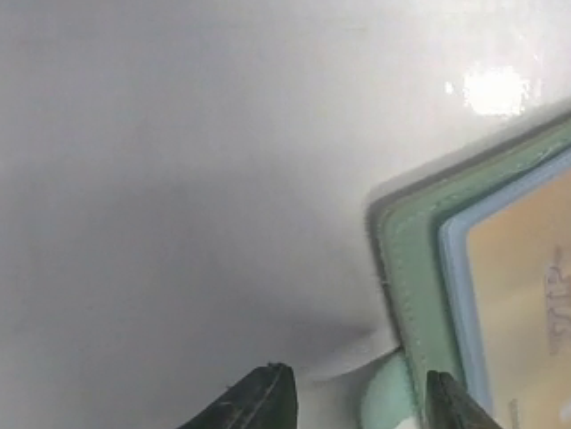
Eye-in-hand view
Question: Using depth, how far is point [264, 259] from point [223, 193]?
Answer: about 1.7cm

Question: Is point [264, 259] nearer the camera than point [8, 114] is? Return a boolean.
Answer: false

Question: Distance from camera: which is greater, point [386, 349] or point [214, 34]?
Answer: point [386, 349]

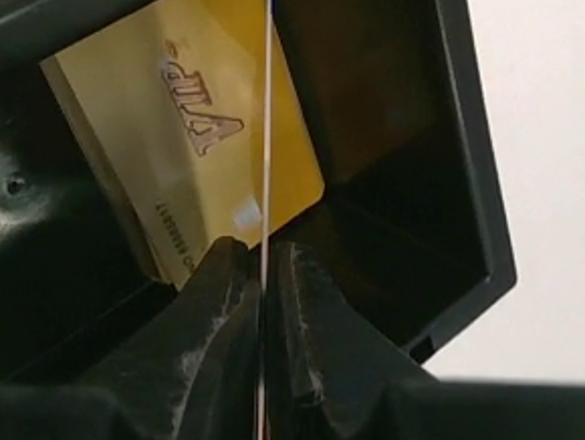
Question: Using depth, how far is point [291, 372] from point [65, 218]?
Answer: about 13.7cm

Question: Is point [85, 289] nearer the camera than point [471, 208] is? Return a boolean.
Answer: false

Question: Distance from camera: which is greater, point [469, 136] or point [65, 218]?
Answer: point [65, 218]

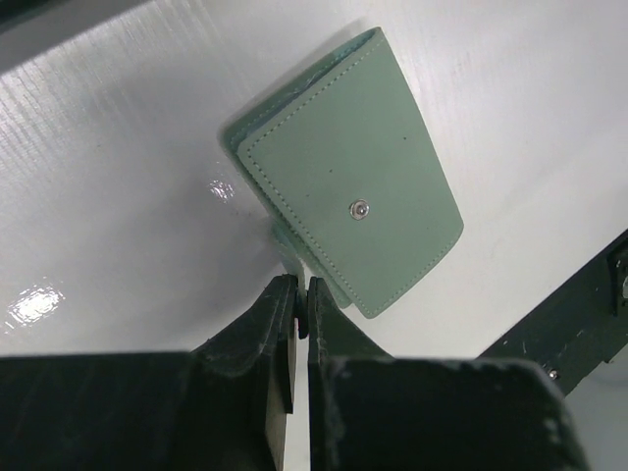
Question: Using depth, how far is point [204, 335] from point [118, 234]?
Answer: about 5.7cm

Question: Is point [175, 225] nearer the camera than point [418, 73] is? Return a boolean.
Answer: true

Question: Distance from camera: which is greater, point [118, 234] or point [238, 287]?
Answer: point [238, 287]

